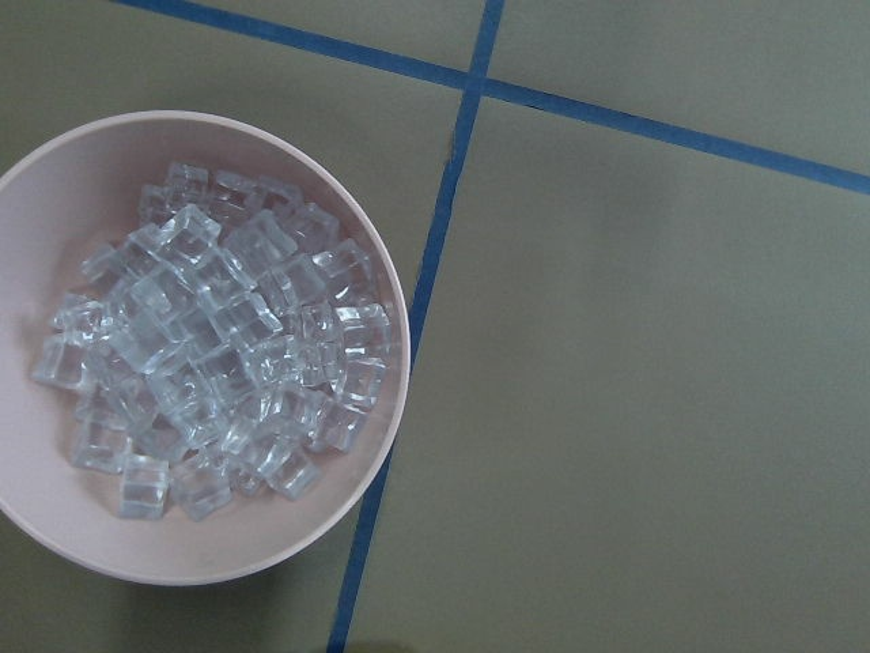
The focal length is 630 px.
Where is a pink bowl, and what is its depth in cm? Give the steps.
Position in the image: (68, 200)
Endpoints: (204, 114), (204, 582)
Size in pixels = 582 - 114 = 468 px
True size ≈ 20.0 cm
Distance = focal length · true size / size in pixels = 630 · 20.0 / 468 = 26.9 cm
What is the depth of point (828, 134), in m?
0.363
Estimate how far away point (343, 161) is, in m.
0.358
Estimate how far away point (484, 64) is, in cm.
35.7
